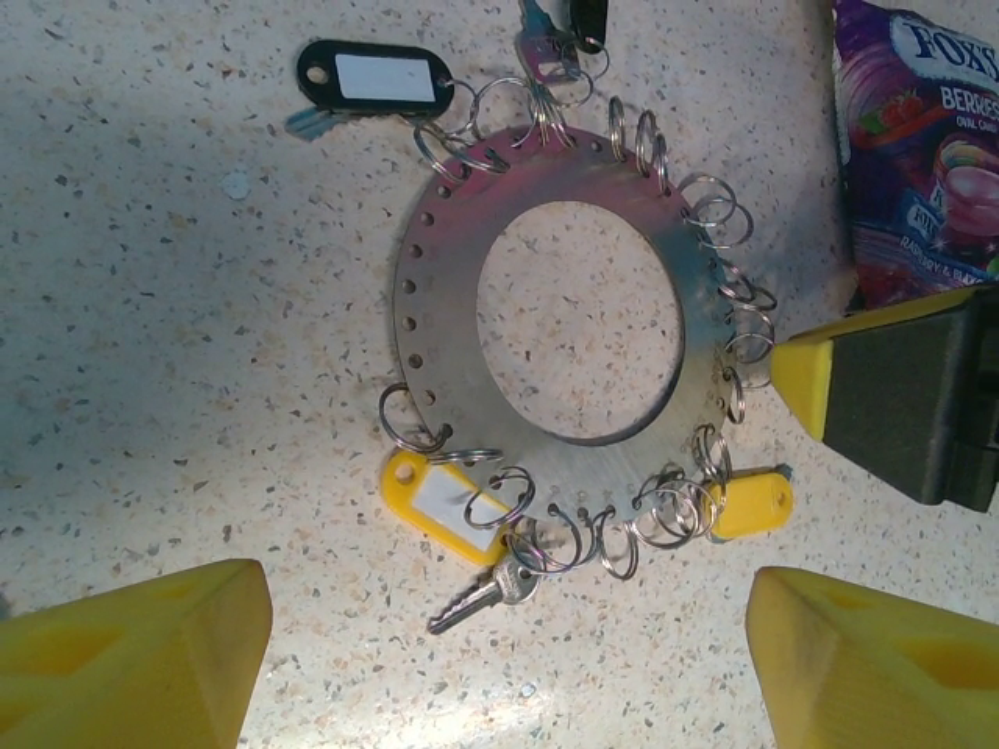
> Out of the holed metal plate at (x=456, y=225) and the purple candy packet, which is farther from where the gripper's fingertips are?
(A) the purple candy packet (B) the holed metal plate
A
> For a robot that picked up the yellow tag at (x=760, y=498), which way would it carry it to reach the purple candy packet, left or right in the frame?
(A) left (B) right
B
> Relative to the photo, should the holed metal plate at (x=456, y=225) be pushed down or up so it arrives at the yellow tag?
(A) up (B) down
B
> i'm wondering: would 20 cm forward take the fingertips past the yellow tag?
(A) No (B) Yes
B
